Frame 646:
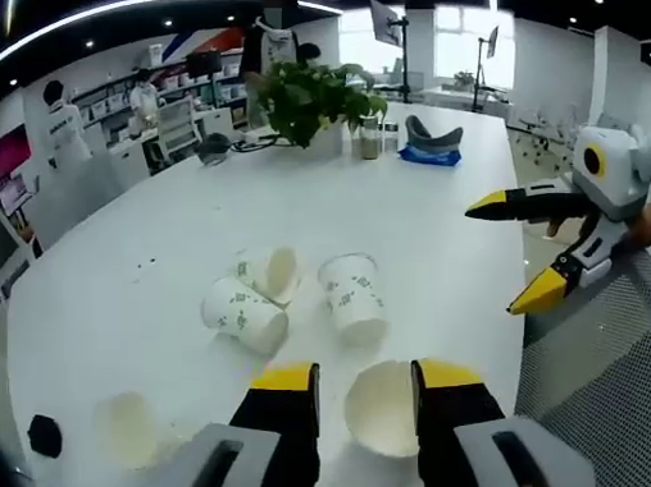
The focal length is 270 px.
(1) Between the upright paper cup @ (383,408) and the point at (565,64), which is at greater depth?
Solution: The point at (565,64).
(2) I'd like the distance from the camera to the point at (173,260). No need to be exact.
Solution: 45 centimeters.
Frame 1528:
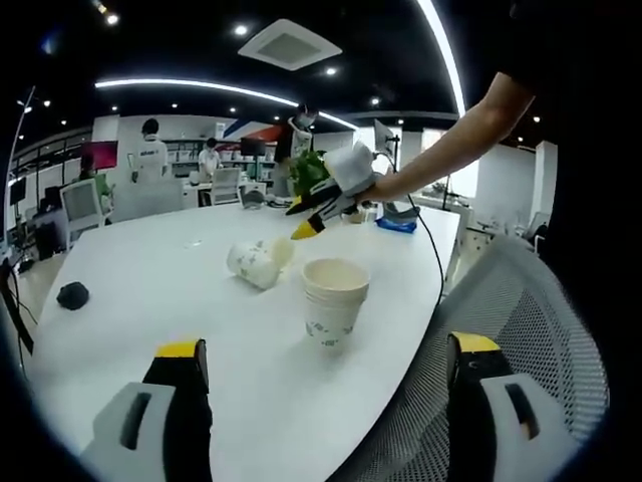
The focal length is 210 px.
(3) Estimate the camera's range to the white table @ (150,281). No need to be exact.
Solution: 32 centimeters.
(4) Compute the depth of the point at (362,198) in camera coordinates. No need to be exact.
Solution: 37 centimeters.
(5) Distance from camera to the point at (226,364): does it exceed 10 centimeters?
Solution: Yes.
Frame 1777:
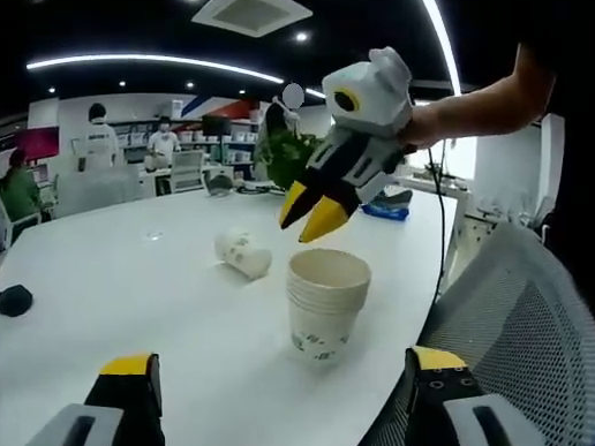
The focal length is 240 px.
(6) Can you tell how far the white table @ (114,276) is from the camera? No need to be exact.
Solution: 34 centimeters.
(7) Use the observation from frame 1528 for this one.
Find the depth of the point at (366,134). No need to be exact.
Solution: 559 centimeters.
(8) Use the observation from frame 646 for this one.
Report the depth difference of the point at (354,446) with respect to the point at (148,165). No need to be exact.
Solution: -209 centimeters.
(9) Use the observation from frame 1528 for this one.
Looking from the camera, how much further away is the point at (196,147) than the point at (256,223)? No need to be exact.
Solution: 337 centimeters.
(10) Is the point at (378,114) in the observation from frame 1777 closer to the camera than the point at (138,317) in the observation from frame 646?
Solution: Yes.
